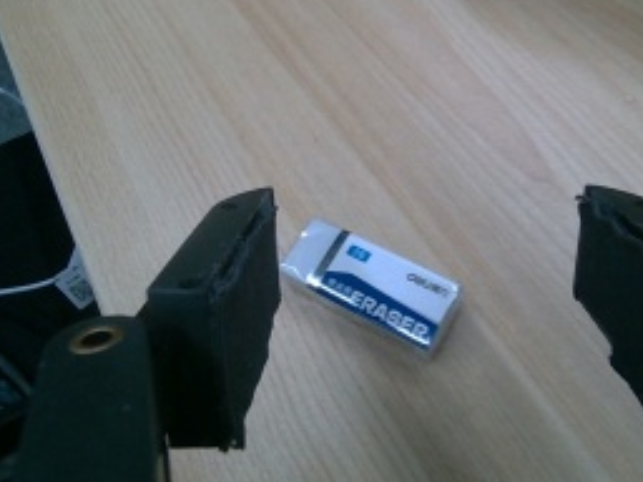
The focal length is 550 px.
### Check whether the width of the eraser is under 4 cm. Return a boolean.
true

### Report the depth value at the eraser. Give it in centimetres.
12.8 cm

### What is the length of the eraser at its widest or tallest, whichever is longer (centimetres)?
4.2 cm

